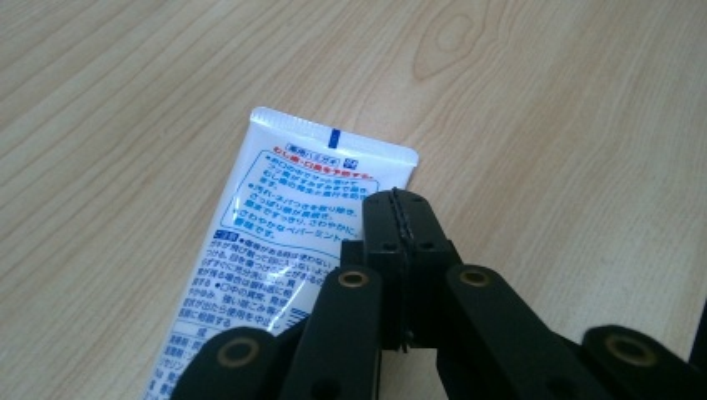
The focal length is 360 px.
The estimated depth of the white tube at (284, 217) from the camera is 0.12 m.
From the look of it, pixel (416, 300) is 0.08 m from the camera.
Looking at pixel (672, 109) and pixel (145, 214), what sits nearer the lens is pixel (145, 214).
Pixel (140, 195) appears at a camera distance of 0.12 m.
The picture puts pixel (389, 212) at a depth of 0.09 m.
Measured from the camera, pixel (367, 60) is 0.15 m away.
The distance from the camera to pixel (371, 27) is 0.16 m.
